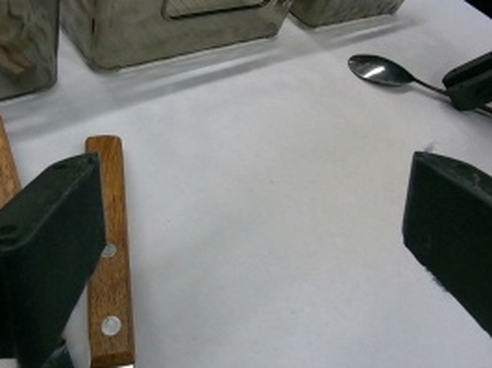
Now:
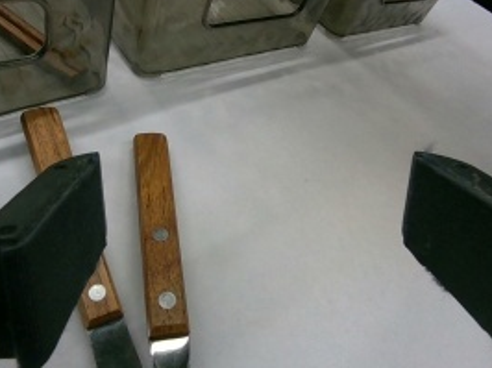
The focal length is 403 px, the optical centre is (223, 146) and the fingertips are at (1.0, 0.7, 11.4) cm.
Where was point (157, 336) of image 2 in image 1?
[98, 366]
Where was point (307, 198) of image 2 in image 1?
[273, 202]
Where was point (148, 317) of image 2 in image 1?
[90, 344]
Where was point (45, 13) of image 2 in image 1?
out of view
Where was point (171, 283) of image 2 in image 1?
[116, 306]
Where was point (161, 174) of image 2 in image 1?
[113, 182]
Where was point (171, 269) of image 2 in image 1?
[117, 289]
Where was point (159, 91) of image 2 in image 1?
[117, 88]
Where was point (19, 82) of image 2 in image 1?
out of view
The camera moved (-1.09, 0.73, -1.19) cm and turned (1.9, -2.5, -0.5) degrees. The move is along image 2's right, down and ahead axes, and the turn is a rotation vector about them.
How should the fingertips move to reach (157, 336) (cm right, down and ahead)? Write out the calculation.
Match in image 1: (98, 366)
Lens distortion: small
Corrected for the turn = (98, 366) rotated by (-1.9, 2.5, 0.5) degrees = (113, 380)
Disparity in x = 113 - 157 = -44 px
Pixels from centre = 113 - 223 = -110 px
Depth = (focal length * move right - pixels from centre * move ahead) / disparity = (403 * (-1.09) - (-110) * (-1.19)) / (-44) = (-439.27 - 130.9) / (-44) = -570.17 / (-44) = 13.0 cm
Right of the camera = (x - centre x) * depth / focal length = (157 - 223) * 13.0 / 403 = -2.1 cm
Down from the camera = (y - centre y) * depth / focal length = (336 - 146) * 13.0 / 403 = 6.1 cm
From the fingertips = (right, down, depth) - fingertips = (-2.1, 6.1, 13.0) - (1.0, 0.7, 11.4) = (-3.1, 5.4, 1.6) cm
Would closing now pinch that exact spot? no
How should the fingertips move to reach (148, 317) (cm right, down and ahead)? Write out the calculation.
Match in image 1: (90, 344)
Lens distortion: small
Corrected for the turn = (90, 344) rotated by (-1.9, 2.5, 0.5) degrees = (105, 357)
Disparity in x = 105 - 148 = -43 px
Pixels from centre = 105 - 223 = -118 px
Depth = (focal length * move right - pixels from centre * move ahead) / disparity = (403 * (-1.09) - (-118) * (-1.19)) / (-43) = (-439.27 - 140.42) / (-43) = -579.69 / (-43) = 13.5 cm
Right of the camera = (x - centre x) * depth / focal length = (148 - 223) * 13.5 / 403 = -2.5 cm
Down from the camera = (y - centre y) * depth / focal length = (317 - 146) * 13.5 / 403 = 5.7 cm
From the fingertips = (right, down, depth) - fingertips = (-2.5, 5.7, 13.5) - (1.0, 0.7, 11.4) = (-3.5, 5.0, 2.1) cm
Would closing now pinch that exact spot? no
